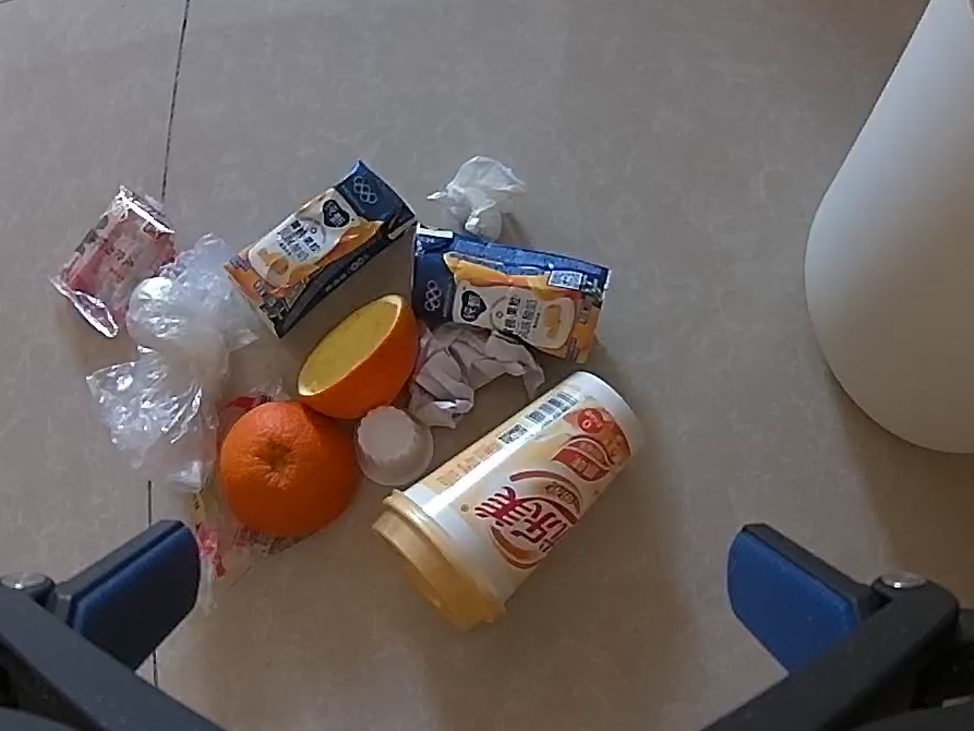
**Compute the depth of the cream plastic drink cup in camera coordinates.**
40.3 cm

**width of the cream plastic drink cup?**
6.8 cm

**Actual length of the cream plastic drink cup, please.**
14.5 cm

